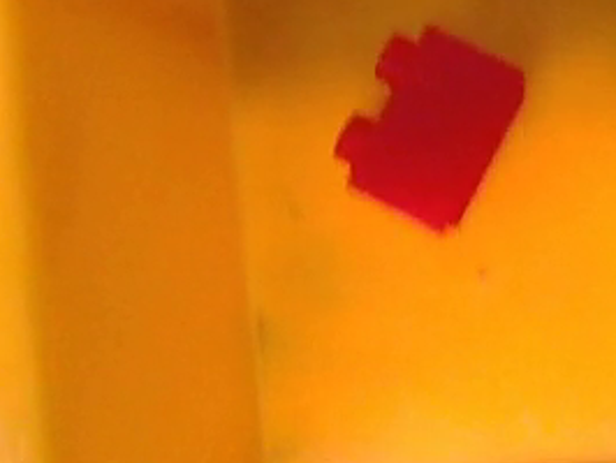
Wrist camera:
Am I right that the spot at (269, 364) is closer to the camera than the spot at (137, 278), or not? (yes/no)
No.

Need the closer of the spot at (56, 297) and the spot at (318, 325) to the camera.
spot at (56, 297)

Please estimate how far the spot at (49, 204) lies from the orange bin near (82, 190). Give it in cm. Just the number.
0.9

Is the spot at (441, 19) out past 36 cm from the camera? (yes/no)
No.

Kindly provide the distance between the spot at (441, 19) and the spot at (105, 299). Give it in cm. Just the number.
8.7

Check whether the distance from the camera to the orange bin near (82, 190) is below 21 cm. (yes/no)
Yes.

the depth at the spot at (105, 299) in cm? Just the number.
14.0

